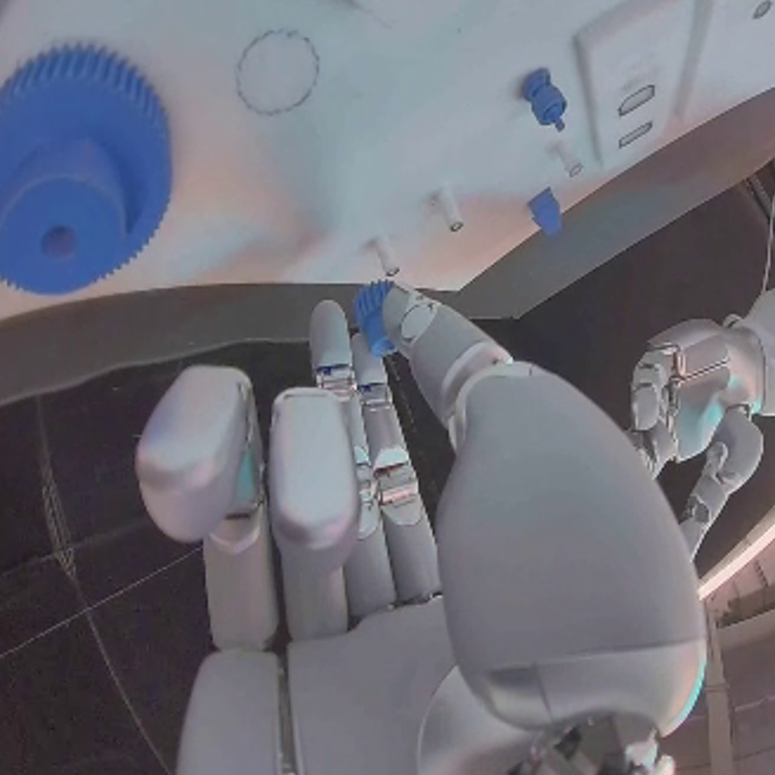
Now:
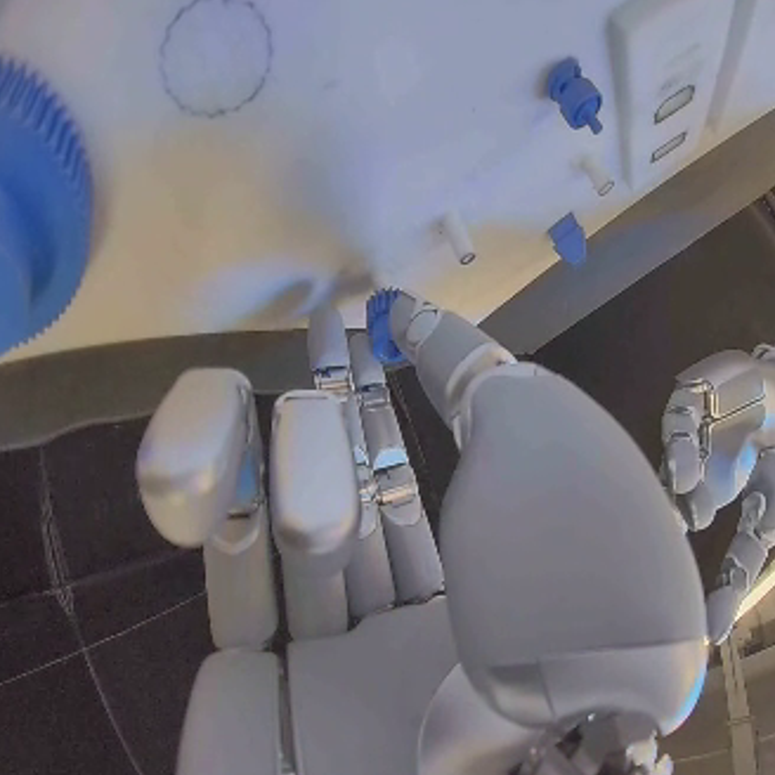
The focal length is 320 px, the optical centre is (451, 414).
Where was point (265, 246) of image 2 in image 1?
[294, 214]
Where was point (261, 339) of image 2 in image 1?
[278, 292]
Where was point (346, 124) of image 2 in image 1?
[365, 123]
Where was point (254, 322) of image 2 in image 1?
[275, 277]
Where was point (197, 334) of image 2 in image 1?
[228, 285]
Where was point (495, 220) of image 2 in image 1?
[479, 195]
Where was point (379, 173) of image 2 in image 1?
[386, 159]
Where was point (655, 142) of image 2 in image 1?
[622, 131]
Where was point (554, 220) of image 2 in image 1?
[533, 194]
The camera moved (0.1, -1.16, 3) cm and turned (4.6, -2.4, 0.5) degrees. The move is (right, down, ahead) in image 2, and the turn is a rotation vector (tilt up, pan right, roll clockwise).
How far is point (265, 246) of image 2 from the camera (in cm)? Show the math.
In image 1: (294, 214)
Lens distortion: too large to triangulate
Depth ≈ 8.9 cm
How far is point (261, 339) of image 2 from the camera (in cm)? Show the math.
In image 1: (278, 292)
Lens distortion: too large to triangulate
Depth ≈ 13.3 cm
